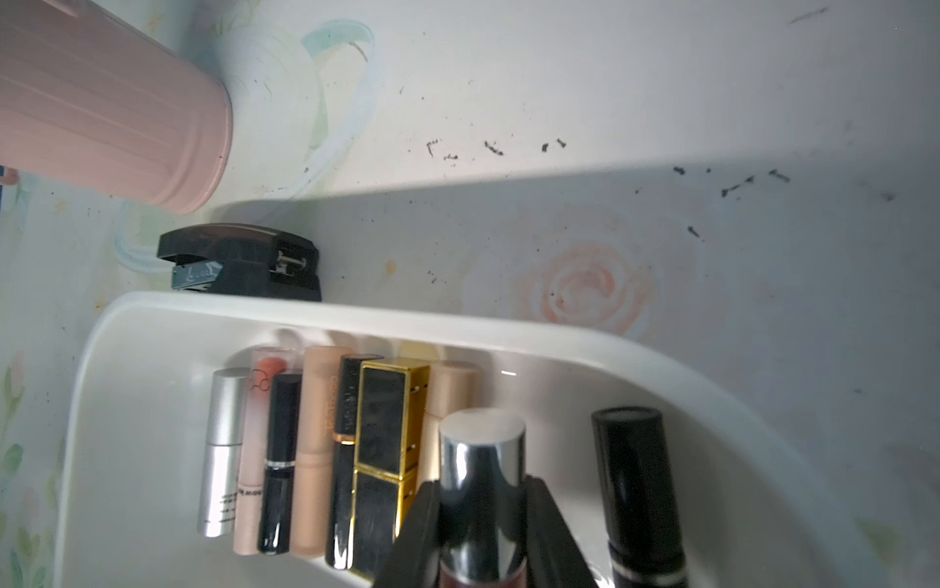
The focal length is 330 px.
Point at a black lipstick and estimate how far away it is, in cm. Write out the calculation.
Location: (630, 483)
Edge pixels: (602, 504), (674, 494)
Size in the image = √((674 - 602)² + (504 - 494)²) = 73 px
True size ≈ 1.9 cm
Distance = focal length × true size / size in the image = 330 × 1.9 / 73 = 8.6 cm
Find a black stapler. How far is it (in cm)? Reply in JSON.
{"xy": [238, 260], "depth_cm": 16.3}
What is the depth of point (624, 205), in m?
0.118
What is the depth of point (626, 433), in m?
0.092
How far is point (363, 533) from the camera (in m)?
0.115
